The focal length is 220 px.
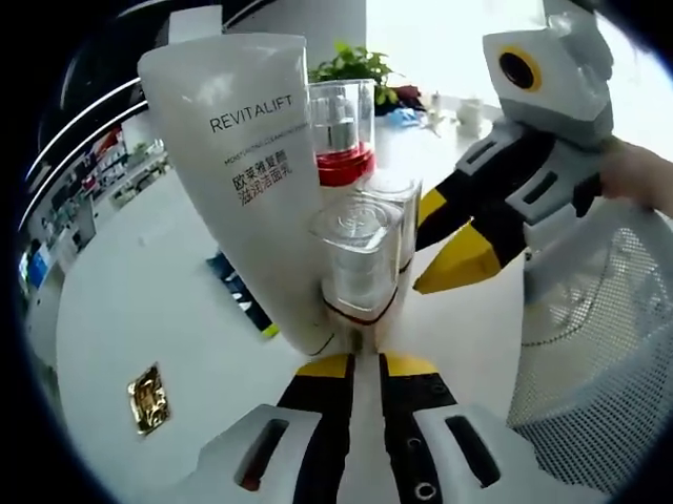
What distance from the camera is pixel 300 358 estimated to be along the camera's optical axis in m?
0.156

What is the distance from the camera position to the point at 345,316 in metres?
0.092

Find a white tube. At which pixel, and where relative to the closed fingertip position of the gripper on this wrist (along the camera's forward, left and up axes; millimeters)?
(248,180), offset (-71, 28, 72)

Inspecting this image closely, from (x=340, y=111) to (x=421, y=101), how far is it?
146.1 cm

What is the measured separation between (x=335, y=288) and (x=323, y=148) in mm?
60

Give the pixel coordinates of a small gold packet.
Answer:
(148, 399)

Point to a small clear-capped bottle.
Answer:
(358, 264)

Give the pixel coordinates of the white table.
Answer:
(136, 305)

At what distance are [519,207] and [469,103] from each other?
802mm

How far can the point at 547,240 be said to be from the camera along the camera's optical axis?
0.246 feet

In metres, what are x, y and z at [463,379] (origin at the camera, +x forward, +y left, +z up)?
(0.136, -0.078, -0.091)

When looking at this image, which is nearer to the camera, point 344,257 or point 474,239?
point 344,257

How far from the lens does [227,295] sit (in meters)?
0.198

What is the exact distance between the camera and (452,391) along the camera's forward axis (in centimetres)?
13.1

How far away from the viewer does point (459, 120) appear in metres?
0.665

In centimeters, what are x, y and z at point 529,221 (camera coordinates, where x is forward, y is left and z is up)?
(8.0, -7.9, 1.7)

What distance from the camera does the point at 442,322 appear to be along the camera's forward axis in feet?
0.567

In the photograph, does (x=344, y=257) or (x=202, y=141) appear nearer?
(x=202, y=141)

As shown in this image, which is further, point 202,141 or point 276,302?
point 276,302

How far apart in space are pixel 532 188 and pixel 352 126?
0.094 m

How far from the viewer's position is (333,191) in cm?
9.4

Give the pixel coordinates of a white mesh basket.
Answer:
(598, 348)

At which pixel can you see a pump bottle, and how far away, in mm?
[343, 132], 88 mm
